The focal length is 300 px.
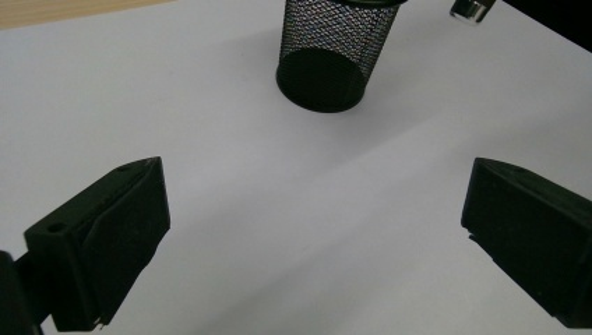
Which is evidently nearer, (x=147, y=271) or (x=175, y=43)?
(x=147, y=271)

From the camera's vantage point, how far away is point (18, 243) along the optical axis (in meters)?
0.17

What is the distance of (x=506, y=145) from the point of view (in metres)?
0.27

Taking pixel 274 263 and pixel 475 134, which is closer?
pixel 274 263

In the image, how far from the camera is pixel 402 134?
0.857 ft

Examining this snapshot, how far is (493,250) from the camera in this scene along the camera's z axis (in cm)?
8.1

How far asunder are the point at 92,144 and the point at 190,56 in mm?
118

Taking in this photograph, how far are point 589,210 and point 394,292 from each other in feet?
0.45

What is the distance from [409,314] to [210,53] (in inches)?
10.49

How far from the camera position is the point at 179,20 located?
0.31 metres

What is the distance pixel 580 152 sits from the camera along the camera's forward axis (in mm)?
281

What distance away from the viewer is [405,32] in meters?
0.35

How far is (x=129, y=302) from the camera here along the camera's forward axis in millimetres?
161

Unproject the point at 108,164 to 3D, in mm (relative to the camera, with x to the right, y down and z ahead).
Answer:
(-128, -3, 205)

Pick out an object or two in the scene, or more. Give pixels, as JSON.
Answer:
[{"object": "mesh cup", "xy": [328, 56]}]

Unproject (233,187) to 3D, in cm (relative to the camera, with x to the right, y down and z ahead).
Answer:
(-4.3, 1.4, 20.9)

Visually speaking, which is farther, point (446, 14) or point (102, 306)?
point (446, 14)

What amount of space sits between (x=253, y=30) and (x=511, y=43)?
12.59 inches
